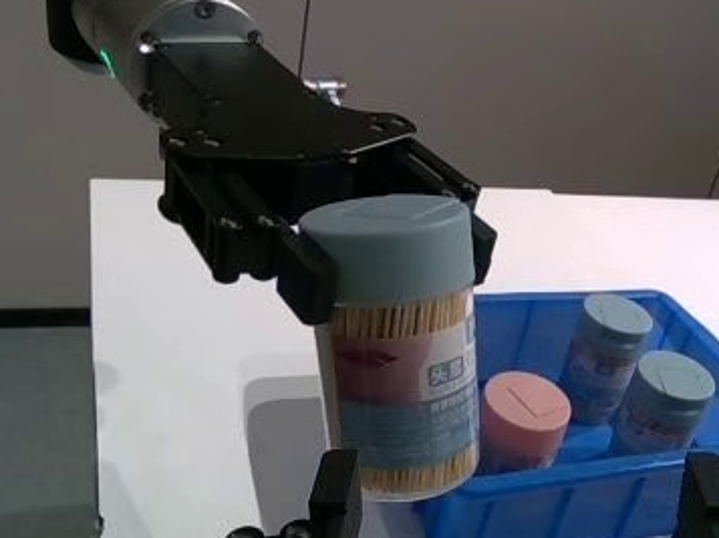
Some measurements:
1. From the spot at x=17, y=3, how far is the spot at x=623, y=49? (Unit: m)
1.11 meters
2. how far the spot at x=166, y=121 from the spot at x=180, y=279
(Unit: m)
0.35 meters
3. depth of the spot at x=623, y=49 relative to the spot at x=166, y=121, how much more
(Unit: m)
1.29 meters
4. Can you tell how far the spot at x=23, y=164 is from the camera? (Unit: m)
1.46 meters
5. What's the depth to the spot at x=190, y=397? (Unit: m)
0.52 meters
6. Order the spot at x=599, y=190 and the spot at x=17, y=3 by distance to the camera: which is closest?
the spot at x=17, y=3
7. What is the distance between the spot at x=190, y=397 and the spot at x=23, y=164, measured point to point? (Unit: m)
1.08 meters
